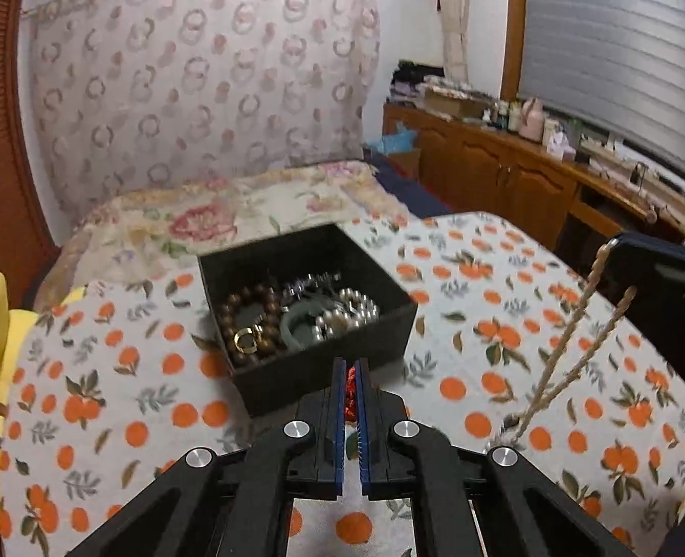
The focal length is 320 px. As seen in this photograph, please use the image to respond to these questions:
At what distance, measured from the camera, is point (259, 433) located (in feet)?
0.604

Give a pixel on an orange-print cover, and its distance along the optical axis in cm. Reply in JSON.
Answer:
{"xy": [505, 330], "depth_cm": 26.5}

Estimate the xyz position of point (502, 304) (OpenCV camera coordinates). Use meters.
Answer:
(0.164, 0.026, 0.293)

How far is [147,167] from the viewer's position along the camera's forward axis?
161.8cm

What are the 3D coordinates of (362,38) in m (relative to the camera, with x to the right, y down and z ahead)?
(0.124, -1.624, 1.672)

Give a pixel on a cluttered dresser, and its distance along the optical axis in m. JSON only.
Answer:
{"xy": [530, 166], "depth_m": 1.196}

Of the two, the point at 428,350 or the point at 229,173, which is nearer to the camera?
the point at 428,350

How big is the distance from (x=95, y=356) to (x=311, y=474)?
267 millimetres

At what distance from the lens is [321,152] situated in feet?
6.850

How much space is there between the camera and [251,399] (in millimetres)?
177

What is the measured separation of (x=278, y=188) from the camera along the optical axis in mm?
1223

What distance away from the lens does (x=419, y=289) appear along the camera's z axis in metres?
0.308

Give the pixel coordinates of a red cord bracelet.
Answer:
[351,394]

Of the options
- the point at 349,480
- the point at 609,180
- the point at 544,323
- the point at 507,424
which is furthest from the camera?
the point at 609,180

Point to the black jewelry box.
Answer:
(323, 381)

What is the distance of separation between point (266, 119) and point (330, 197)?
1.074m

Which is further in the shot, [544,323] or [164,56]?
[164,56]

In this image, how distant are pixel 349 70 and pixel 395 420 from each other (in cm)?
222.7

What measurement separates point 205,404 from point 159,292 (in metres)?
0.150

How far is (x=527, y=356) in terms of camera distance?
0.239m

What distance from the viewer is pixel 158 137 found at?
1.553 meters
